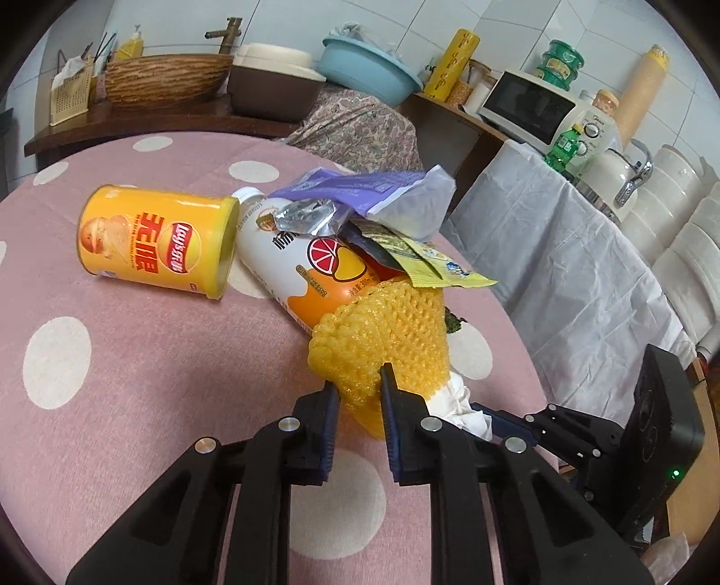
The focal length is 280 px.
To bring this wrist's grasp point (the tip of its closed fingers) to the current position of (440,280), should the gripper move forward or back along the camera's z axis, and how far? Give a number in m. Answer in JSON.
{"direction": "forward", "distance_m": 0.027}

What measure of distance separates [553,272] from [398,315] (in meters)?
0.56

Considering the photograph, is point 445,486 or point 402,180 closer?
point 445,486

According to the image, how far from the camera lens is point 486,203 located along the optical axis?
63.9cm

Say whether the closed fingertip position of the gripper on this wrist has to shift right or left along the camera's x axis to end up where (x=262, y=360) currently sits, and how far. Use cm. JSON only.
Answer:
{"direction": "left", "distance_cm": 6.3}

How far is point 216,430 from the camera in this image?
0.12 meters

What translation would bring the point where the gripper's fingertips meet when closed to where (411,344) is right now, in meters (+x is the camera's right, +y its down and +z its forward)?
(0.027, -0.012, 0.013)

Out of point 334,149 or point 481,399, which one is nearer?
point 481,399

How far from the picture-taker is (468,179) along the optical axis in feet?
3.04

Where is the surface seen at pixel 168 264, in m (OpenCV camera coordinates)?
(-0.111, -0.022, 0.131)

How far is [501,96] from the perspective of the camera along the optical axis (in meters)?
0.65

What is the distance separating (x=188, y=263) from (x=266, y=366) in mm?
79

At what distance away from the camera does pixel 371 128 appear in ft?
2.03

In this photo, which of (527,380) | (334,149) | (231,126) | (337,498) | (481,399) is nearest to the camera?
(337,498)

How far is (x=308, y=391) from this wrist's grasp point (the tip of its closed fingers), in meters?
0.05

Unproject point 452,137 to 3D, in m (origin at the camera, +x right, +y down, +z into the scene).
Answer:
(0.380, -0.686, 0.957)

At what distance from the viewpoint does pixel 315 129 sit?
1.846 ft

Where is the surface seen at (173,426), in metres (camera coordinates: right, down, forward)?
(-0.103, 0.068, 0.114)

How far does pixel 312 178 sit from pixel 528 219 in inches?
22.09

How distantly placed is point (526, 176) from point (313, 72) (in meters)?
0.57

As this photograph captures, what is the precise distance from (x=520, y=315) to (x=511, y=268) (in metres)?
0.12

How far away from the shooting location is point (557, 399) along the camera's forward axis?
0.46m

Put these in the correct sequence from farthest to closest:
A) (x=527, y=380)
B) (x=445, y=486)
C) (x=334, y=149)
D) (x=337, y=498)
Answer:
(x=334, y=149), (x=527, y=380), (x=337, y=498), (x=445, y=486)

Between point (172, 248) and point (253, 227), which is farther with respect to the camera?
point (253, 227)

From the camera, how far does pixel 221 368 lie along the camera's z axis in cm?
15.0

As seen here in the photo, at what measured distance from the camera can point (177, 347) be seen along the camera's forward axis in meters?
0.14

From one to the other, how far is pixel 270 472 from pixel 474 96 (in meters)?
1.14
